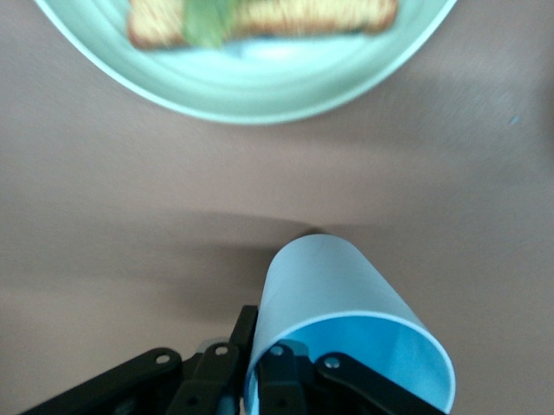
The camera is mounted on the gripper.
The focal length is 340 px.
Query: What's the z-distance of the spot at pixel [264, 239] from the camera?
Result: 0.203 metres
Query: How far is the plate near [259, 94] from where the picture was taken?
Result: 0.164 metres
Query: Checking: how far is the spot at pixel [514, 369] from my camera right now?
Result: 0.240 metres
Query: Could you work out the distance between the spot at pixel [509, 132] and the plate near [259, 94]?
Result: 0.138 metres
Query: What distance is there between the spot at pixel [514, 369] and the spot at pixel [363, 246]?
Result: 0.154 metres
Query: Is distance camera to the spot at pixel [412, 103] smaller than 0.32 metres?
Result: Yes
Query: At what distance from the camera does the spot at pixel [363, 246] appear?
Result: 0.205 metres
